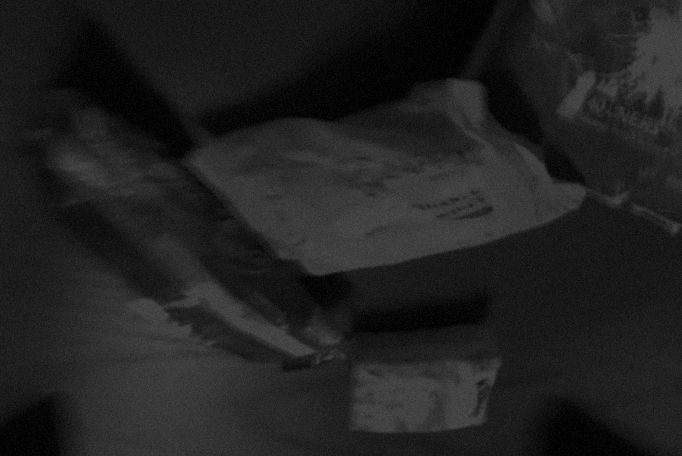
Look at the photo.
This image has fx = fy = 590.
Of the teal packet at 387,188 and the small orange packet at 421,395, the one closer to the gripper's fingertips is the teal packet.
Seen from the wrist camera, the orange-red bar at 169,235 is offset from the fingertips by 1.9 inches left.
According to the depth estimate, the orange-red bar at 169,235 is 8.9 inches from the camera.
